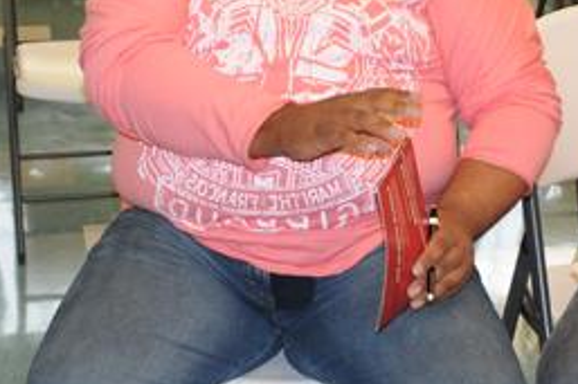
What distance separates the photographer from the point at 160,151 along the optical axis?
2281mm

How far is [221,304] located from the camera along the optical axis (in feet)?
7.16

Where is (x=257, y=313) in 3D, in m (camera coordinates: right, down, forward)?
(-0.05, 0.19, 2.23)

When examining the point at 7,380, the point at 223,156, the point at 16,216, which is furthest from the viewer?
the point at 16,216

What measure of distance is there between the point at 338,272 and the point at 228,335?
0.22 m

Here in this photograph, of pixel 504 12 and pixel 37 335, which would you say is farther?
pixel 37 335

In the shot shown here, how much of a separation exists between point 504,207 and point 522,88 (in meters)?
0.21

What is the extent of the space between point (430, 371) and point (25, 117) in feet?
10.8

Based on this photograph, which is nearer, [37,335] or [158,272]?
[158,272]

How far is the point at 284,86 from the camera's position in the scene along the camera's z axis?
2.24 metres

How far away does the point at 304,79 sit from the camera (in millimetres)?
2241

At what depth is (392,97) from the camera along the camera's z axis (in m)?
2.00

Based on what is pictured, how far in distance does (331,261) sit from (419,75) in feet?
1.14

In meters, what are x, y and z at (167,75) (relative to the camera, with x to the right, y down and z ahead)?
(-0.18, -0.18, 2.15)

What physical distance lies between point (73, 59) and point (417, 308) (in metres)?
1.98

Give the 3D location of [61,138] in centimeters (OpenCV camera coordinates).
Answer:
(-79, -19, 491)

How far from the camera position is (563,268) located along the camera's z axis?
2.59 metres

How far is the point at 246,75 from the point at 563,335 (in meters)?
0.64

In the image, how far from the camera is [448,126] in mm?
2356

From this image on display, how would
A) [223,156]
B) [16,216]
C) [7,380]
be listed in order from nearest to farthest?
[223,156] → [7,380] → [16,216]

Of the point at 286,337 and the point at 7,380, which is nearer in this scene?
the point at 286,337

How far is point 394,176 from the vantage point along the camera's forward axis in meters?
1.98

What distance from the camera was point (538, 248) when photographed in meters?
2.42
